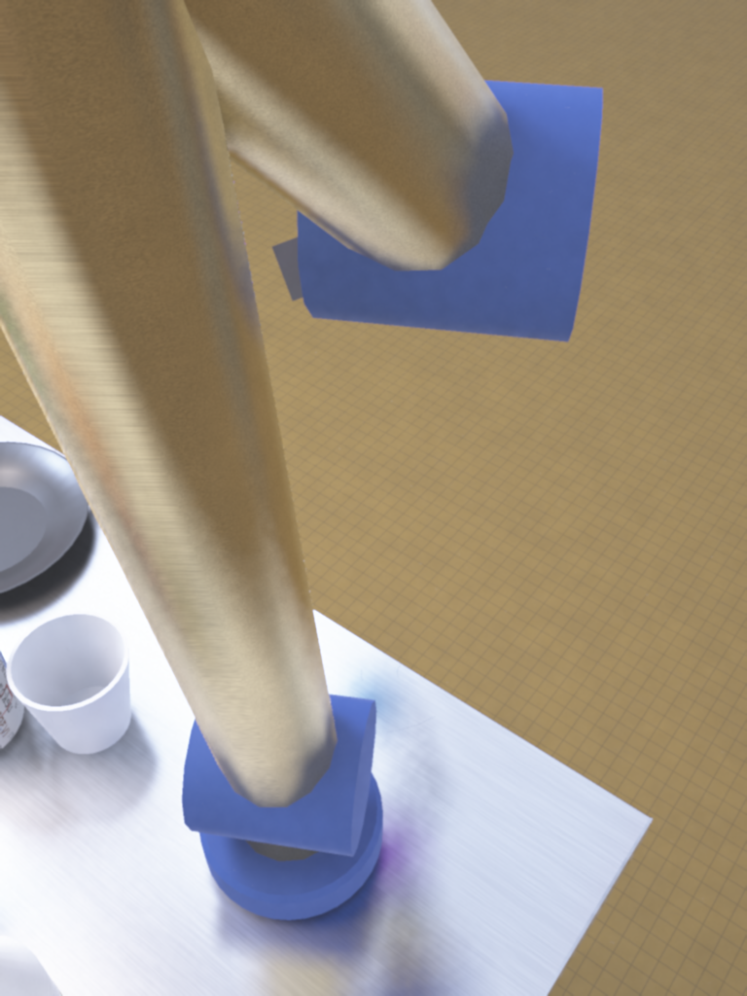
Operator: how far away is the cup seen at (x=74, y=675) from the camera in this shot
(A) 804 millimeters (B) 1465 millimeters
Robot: A
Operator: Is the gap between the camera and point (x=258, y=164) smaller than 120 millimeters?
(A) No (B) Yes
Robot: A
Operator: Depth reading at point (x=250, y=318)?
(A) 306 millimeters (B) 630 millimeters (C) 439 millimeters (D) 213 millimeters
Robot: A
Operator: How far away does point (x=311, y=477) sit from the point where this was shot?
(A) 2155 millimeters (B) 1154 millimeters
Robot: A
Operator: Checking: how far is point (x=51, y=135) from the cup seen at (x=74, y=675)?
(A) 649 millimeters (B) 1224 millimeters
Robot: A
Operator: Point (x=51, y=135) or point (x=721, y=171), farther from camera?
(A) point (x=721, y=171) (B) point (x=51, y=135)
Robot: A
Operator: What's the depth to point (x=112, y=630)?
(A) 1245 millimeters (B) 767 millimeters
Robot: B
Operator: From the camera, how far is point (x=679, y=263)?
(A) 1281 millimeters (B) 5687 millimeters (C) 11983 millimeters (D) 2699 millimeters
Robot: D
